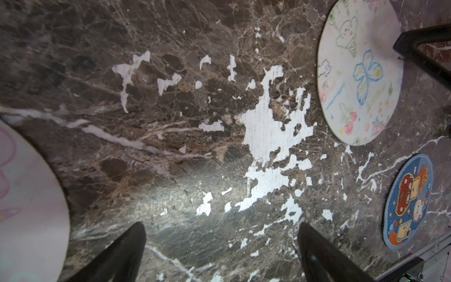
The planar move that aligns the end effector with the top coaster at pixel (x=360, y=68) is 0.18 m right and 0.07 m up.
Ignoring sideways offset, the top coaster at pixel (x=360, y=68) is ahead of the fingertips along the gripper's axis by 0.16 m.
